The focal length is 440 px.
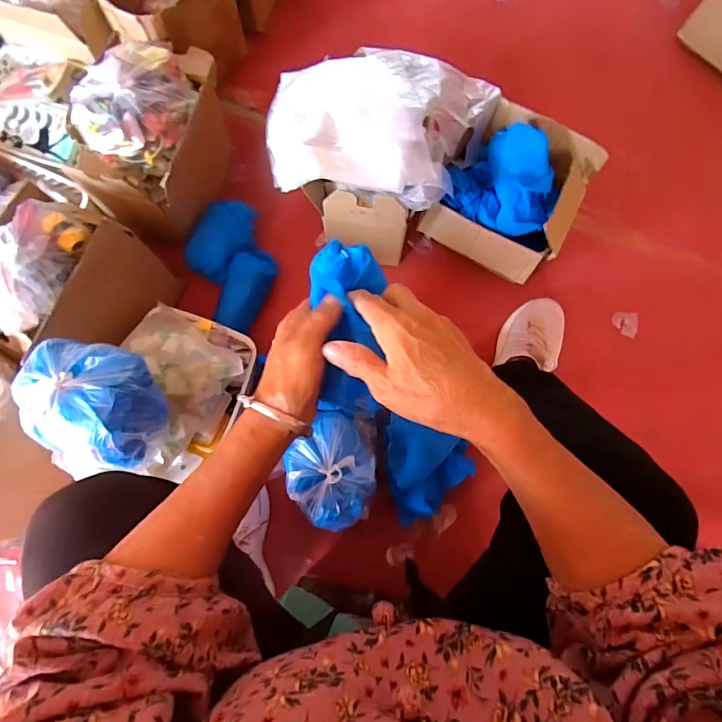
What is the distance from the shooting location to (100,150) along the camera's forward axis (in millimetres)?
615

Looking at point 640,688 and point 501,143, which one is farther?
point 501,143

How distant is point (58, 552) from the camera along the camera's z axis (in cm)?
32.2

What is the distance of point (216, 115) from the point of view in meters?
0.77

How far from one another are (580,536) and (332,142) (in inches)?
22.30

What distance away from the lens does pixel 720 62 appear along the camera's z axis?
35.27 inches

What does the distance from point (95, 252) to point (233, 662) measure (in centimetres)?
56.0

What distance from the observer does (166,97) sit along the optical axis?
25.36 inches

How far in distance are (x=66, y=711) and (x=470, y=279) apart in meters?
0.78

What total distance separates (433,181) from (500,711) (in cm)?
57.1

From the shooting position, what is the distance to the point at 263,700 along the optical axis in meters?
0.23

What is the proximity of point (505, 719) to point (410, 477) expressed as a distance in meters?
0.45

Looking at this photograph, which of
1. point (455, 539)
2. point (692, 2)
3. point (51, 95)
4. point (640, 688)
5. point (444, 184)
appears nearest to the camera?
point (640, 688)

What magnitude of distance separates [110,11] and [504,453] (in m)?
0.95

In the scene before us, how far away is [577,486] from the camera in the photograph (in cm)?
26.2

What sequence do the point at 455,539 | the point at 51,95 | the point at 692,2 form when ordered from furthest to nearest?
the point at 692,2
the point at 51,95
the point at 455,539

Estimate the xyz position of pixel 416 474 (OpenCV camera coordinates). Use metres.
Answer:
(0.084, 0.173, 0.675)

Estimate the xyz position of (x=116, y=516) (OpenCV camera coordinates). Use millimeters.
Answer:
(-197, 125, 357)

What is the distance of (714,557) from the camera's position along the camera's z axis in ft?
0.82

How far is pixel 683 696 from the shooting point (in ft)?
0.69

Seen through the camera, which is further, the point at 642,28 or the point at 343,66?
the point at 642,28

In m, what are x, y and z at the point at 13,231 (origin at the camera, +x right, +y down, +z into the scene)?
(-0.438, -0.163, 0.556)

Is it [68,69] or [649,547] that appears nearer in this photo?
[649,547]
